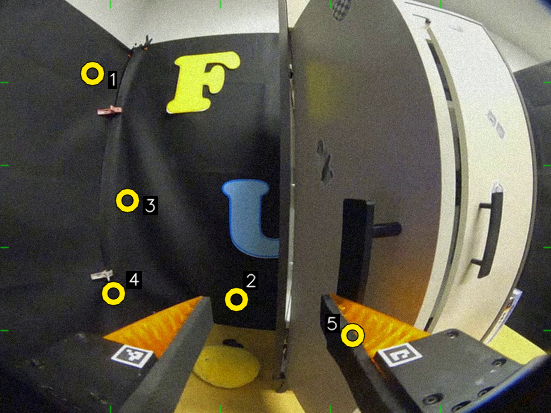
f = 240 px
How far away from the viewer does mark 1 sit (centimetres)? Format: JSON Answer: {"answer_cm": 60.5}
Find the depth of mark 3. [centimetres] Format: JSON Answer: {"answer_cm": 79.5}
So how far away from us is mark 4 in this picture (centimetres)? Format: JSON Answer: {"answer_cm": 74.1}
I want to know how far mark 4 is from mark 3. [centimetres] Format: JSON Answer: {"answer_cm": 44.2}
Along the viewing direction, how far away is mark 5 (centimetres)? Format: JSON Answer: {"answer_cm": 9.5}
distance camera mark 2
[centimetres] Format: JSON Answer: {"answer_cm": 88.6}
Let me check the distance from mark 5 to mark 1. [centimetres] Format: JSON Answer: {"answer_cm": 114.2}
